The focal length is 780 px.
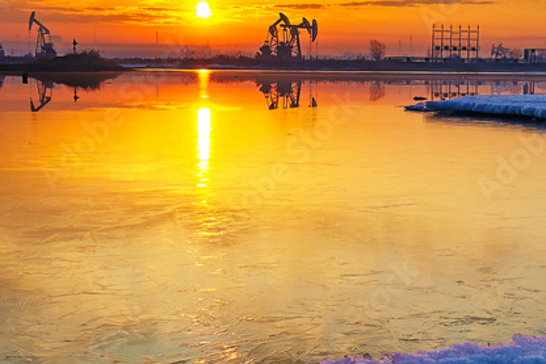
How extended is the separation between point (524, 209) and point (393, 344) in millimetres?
6332

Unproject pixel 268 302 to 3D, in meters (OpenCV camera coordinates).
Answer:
(-0.02, 1.14, 7.54)

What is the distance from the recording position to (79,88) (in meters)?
63.7

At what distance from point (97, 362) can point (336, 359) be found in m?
1.79

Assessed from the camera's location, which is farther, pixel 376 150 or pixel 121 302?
pixel 376 150

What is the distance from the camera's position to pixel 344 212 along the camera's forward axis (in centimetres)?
1187

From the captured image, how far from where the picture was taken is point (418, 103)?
37550mm

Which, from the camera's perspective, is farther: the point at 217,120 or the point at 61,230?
the point at 217,120

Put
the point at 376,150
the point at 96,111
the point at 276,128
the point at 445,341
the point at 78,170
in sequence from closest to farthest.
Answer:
the point at 445,341 < the point at 78,170 < the point at 376,150 < the point at 276,128 < the point at 96,111

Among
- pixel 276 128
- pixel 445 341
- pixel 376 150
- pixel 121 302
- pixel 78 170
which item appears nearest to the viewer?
pixel 445 341

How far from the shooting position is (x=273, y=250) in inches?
379

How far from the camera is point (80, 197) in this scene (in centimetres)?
1348

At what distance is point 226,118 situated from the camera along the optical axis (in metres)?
32.3

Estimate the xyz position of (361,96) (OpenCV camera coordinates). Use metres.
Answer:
(5.76, -5.51, 50.39)

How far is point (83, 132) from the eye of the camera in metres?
25.4

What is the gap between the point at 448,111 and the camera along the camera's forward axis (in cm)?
3603

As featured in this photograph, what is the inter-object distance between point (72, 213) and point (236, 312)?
548 cm

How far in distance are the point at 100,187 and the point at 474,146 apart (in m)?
10.9

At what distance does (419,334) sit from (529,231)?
14.5 ft

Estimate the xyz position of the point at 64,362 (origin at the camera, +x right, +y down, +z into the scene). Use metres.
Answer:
(-1.52, 1.34, 6.26)

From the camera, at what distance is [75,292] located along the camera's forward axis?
807cm

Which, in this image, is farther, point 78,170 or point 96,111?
point 96,111

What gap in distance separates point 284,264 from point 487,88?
5644 cm
